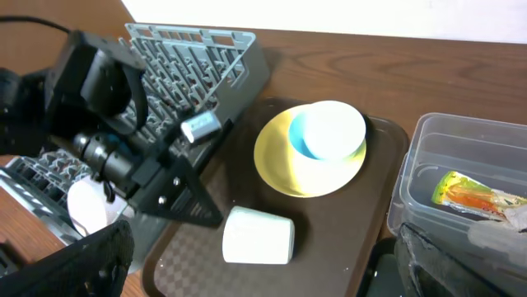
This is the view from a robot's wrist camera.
<question>In the camera on the hand, the brown tray at [329, 248] is how much up or down from the gripper center line? I need it in centimeters.</question>
<answer>20.6 cm down</answer>
<question>how far left-right is the brown tray at [329, 248] relative to the hand
I need it in centimeters.</question>
<answer>9.3 cm right</answer>
<question>Work out how far the brown tray at [329, 248] is from the camera's viewpoint. I need it in centimeters.</question>
<answer>36.4 cm</answer>
